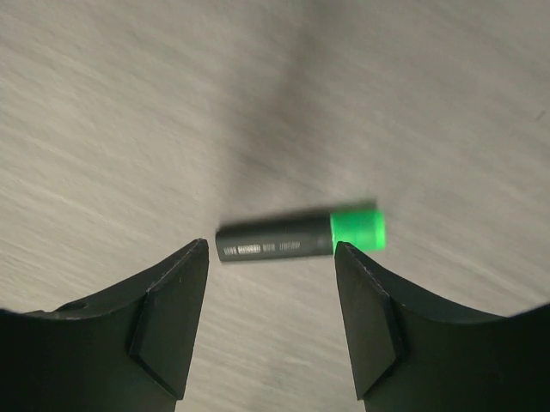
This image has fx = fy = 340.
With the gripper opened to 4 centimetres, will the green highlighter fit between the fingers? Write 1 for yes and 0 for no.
1

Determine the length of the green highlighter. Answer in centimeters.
10.5 centimetres

